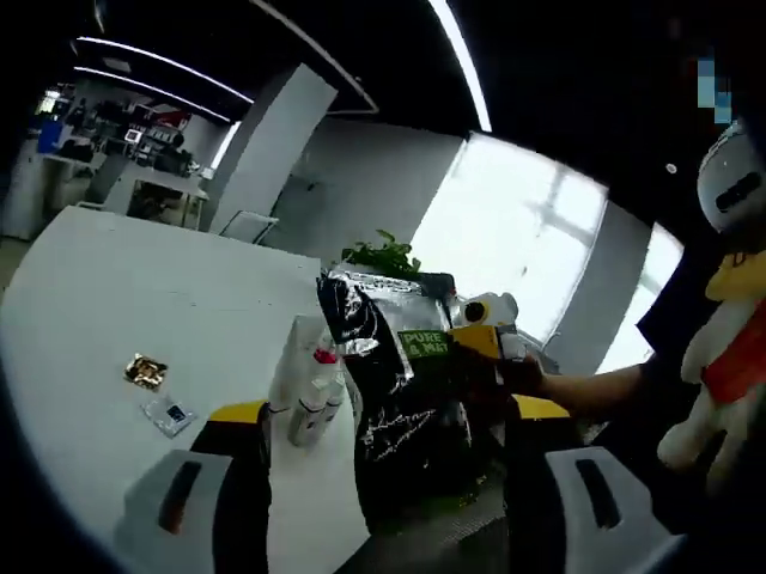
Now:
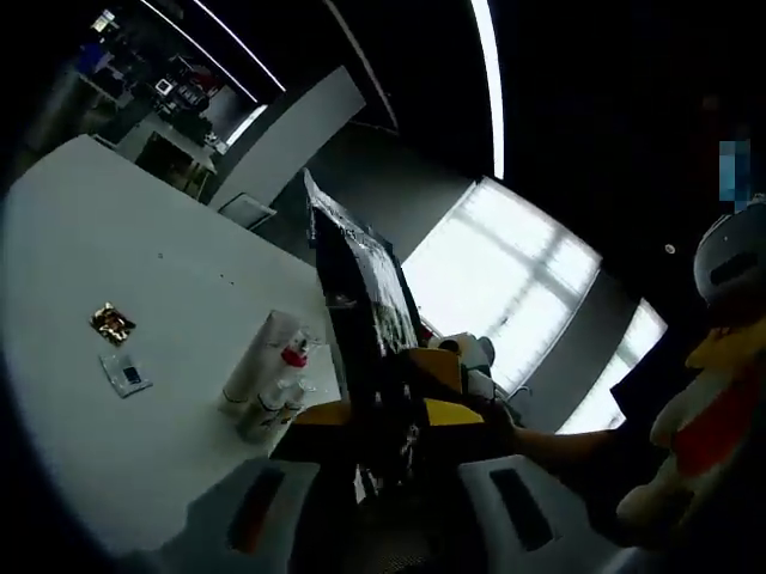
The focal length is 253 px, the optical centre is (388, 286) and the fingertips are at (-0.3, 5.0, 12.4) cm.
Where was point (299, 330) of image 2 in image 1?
[326, 328]
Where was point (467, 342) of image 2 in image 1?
[491, 302]
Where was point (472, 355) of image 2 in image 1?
[498, 315]
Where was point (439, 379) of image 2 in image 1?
[480, 352]
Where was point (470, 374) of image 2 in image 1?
[503, 338]
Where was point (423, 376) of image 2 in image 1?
[467, 353]
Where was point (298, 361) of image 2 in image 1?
[330, 359]
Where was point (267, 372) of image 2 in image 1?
[303, 376]
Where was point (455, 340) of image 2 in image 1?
[479, 301]
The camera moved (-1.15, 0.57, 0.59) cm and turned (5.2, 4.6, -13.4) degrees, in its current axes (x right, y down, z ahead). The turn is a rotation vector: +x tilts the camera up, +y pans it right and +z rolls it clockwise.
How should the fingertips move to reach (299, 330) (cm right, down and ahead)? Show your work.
Match in image 1: (326, 328)
Lens distortion: small
Corrected for the turn = (326, 328) rotated by (-5.2, -4.6, 13.4) degrees = (292, 334)
Disparity in x = 292 − 299 = -7 px, too small to triangulate
Depth ≈ 31.6 cm
Right of the camera ≈ -11.7 cm
Down from the camera ≈ 5.8 cm
Offset = (right, down, depth) − fingertips = (-11.7, 5.8, 31.6) − (-0.3, 5.0, 12.4) = (-11.4, 0.8, 19.2) cm
Is that point where the fingertips would close? no
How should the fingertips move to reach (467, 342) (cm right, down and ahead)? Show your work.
Match in image 1: (491, 302)
Lens distortion: too large to triangulate
Depth ≈ 25.6 cm
Right of the camera ≈ 8.4 cm
Down from the camera ≈ 6.0 cm
Offset = (right, down, depth) − fingertips = (8.4, 6.0, 25.6) − (-0.3, 5.0, 12.4) = (8.7, 1.0, 13.2) cm
Is that point where the fingertips would close? no
